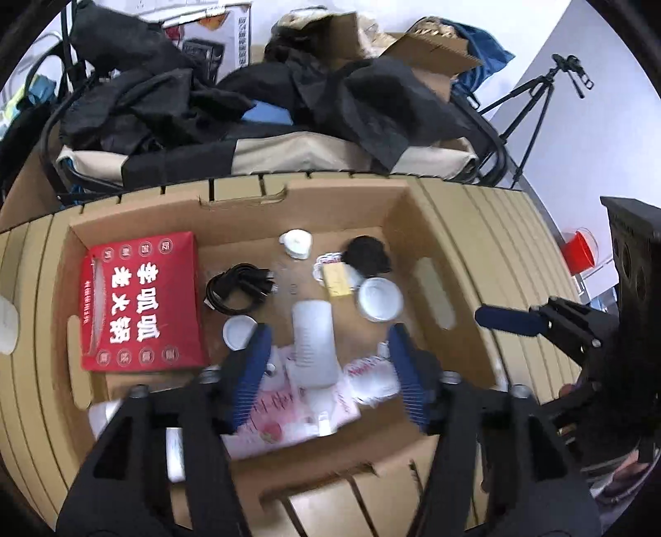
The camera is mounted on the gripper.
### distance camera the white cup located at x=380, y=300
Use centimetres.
About 22.7 centimeters

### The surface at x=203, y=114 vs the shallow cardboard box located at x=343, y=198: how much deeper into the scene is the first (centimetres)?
About 5.8 centimeters

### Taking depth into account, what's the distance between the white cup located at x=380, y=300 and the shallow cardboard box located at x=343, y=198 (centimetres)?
About 9.7 centimeters

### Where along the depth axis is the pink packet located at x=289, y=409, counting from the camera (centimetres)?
About 15.8 centimeters

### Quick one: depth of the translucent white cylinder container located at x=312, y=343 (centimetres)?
About 18.1 centimeters

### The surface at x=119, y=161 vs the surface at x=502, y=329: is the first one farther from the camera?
Yes

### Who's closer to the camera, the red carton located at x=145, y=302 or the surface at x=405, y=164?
The red carton located at x=145, y=302

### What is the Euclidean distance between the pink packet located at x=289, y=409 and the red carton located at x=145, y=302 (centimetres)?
About 12.8 centimeters

